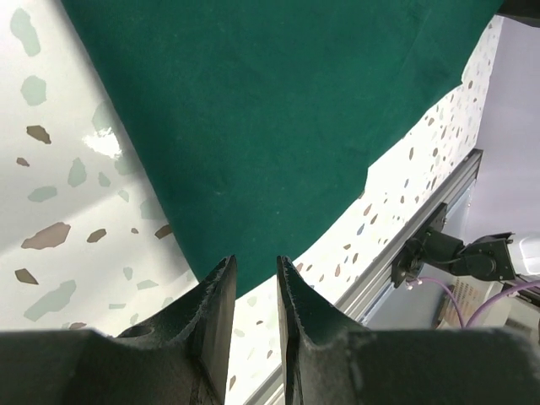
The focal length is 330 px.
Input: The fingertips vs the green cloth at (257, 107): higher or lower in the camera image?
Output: lower
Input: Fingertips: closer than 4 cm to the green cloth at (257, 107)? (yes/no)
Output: no
